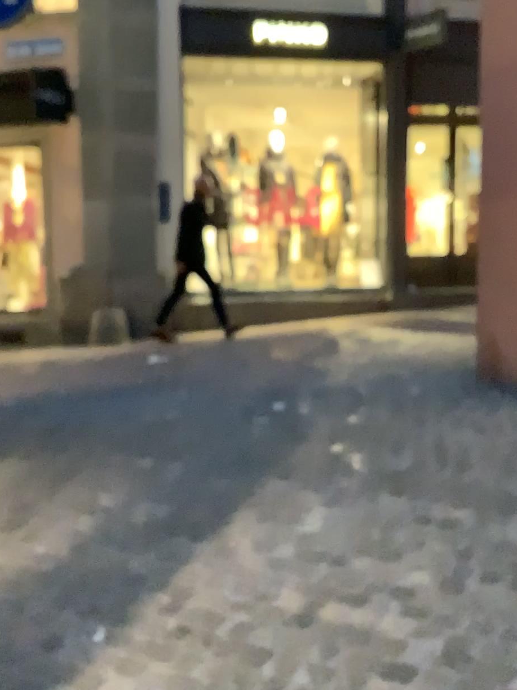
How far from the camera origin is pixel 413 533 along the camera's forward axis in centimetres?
322

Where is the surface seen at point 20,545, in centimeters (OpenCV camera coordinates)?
(-88, 74, 339)

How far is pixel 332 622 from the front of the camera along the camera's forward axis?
262 centimetres

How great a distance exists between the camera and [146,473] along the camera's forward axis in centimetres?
410

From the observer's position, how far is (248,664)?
7.96ft

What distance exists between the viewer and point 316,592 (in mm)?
2819

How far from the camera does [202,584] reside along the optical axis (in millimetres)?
2939

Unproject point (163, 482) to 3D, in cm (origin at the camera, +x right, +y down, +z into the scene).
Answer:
(-41, 60, 396)

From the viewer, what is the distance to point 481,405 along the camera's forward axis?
15.6 feet

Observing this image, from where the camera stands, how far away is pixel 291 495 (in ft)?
12.1

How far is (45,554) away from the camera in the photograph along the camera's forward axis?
329 centimetres

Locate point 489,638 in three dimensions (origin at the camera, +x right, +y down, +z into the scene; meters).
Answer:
(0.62, 0.79, 2.45)
